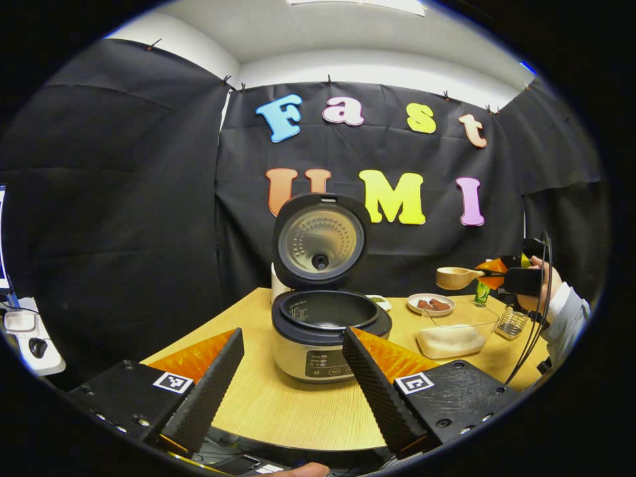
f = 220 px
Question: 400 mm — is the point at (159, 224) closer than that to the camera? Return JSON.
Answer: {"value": false}

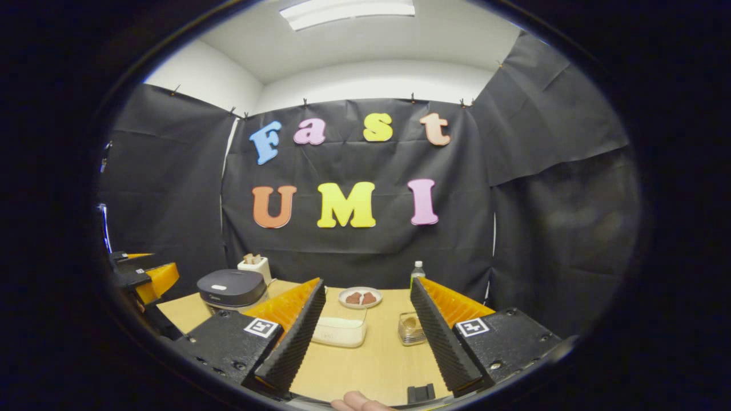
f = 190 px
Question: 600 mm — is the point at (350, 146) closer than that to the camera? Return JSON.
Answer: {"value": false}

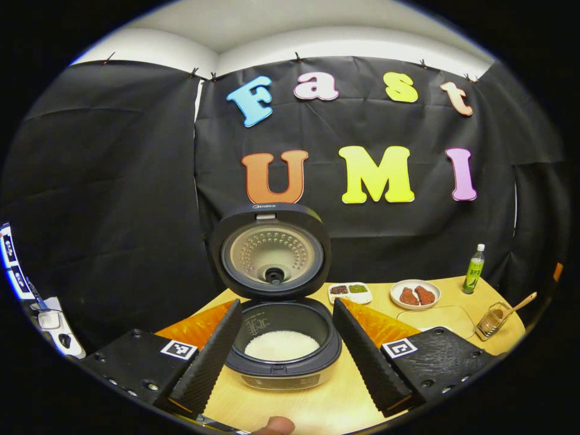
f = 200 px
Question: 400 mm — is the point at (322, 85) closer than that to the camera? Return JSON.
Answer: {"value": false}

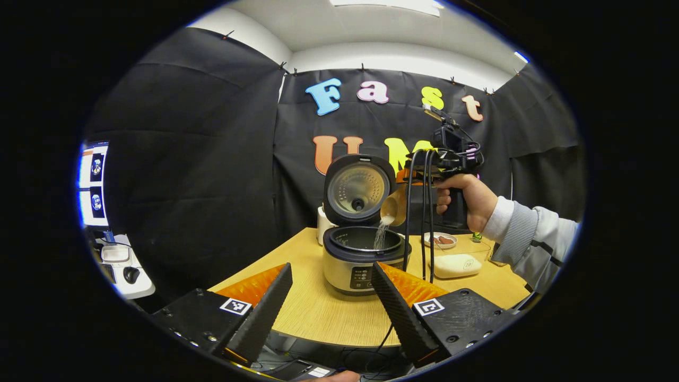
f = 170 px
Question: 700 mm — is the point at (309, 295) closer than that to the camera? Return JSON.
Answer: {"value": true}

